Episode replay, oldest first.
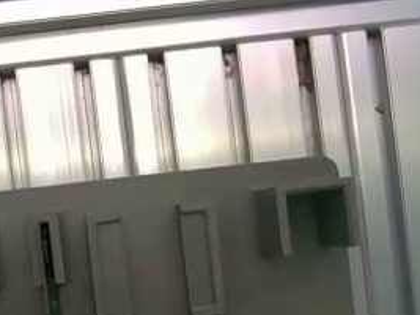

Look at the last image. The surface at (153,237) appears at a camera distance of 0.319 m.
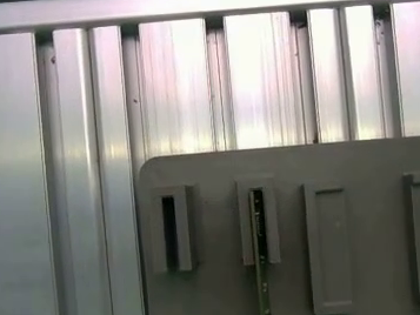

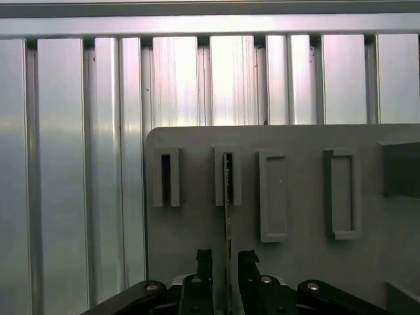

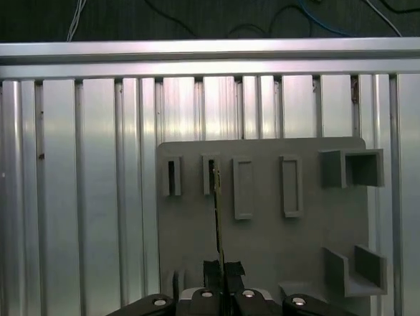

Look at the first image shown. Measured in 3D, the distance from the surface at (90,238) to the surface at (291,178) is 0.110 m.
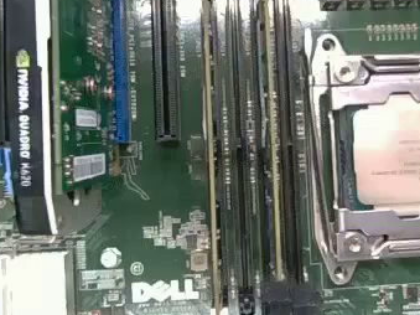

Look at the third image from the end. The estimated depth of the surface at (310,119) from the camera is 0.182 m.
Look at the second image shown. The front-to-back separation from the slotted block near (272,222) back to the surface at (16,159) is 0.040 m.
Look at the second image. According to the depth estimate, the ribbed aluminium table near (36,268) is 0.219 m from the camera.
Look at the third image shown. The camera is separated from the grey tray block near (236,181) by 0.153 m.
